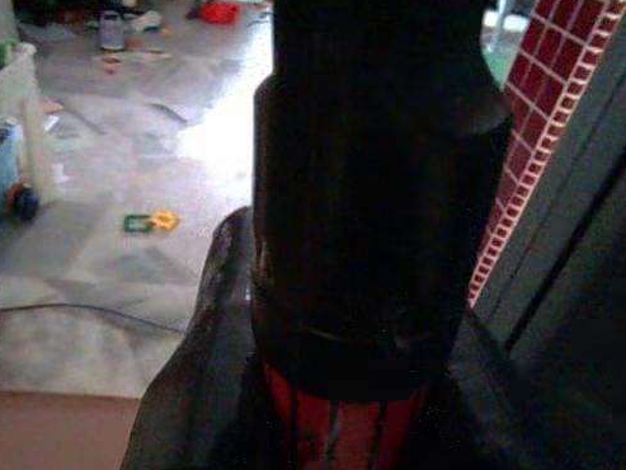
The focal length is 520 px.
Query: depth from camera for point <302, 459>
Result: 0.065 meters
Query: Measure how far point <128, 262> and point <164, 203> are from each other.
Result: 0.241 meters
Query: From this vantage point, how far off is point <128, 262>?
Result: 1.142 meters
Query: Depth reading at point <142, 352>?
Result: 0.961 meters
